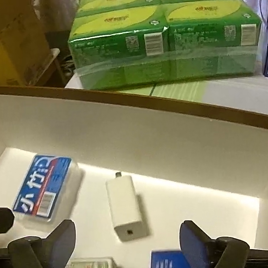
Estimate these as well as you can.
How far from the brown-rimmed white box at (x=128, y=103) is the white plug charger at (x=125, y=208) in millimeters?
=> 93 mm.
distance camera the blue floss-pick case at (x=46, y=187)
(in millimeters)
=> 291 mm.
Is the white plug charger at (x=125, y=208) more than 41 mm in width? True or false?
=> False.
Estimate the physical length of the white plug charger at (x=125, y=208) from the picture. (in millimeters)
=> 63 mm.
How far does the camera sit from the white plug charger at (x=125, y=208) in millimeters?
=> 253 mm.
